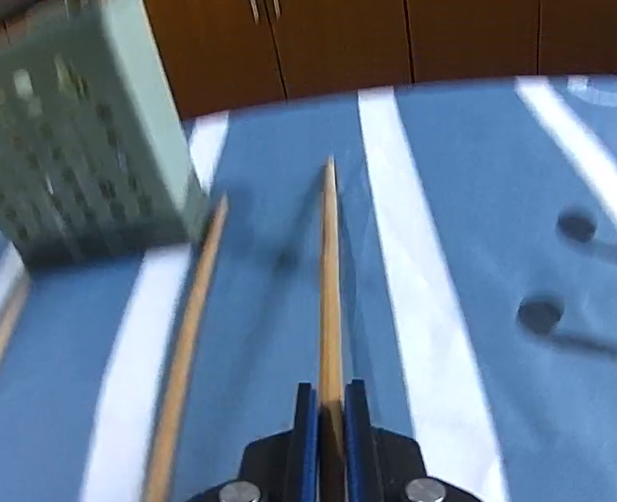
Tell me the distance from the viewpoint to pixel column 553, row 133. Give it in centimetres.

30.0

For this image, is the camera closer to pixel column 534, row 184 or not, when compared with pixel column 340, row 48? (yes/no)

yes

Give the depth of pixel column 36, row 414 relative to the camera. Give it in centimetres.

19.7

What's the range from the camera to pixel column 336, row 73? Give it in centimetres.

135.8

Find the distance between pixel column 84, row 142 and the camera. Give it in centimetres.

22.6

